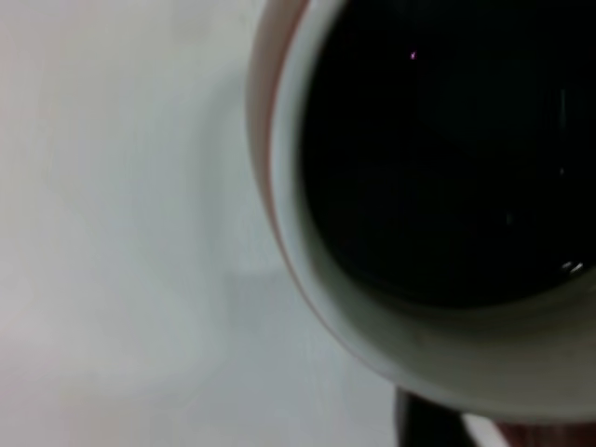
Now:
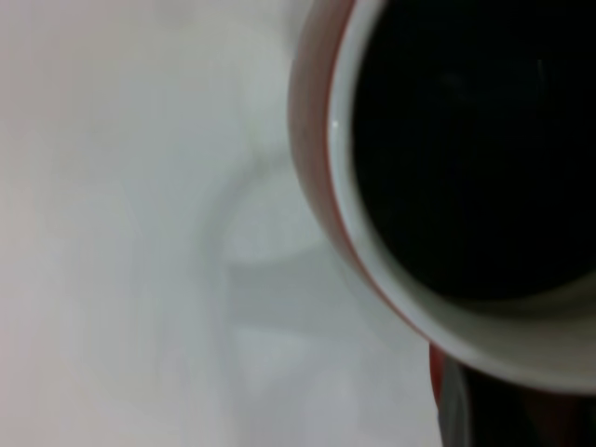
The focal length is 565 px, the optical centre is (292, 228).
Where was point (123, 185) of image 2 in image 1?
out of view
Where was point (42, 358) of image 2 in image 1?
out of view
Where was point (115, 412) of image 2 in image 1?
out of view
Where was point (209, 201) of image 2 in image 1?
out of view
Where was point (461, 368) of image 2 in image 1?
on the gripper
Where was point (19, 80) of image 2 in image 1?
out of view
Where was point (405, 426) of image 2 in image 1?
out of view
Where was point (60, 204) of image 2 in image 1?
out of view
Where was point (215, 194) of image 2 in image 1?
out of view
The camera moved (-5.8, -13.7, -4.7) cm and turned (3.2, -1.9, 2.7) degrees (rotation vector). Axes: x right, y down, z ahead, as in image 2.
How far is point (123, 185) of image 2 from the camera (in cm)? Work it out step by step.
Same point in image 1: out of view, so can't triangulate
Depth by eye ≈ 18.5 cm
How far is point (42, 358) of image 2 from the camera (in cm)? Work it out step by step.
Same point in image 1: out of view, so can't triangulate
Depth by eye ≈ 20.0 cm
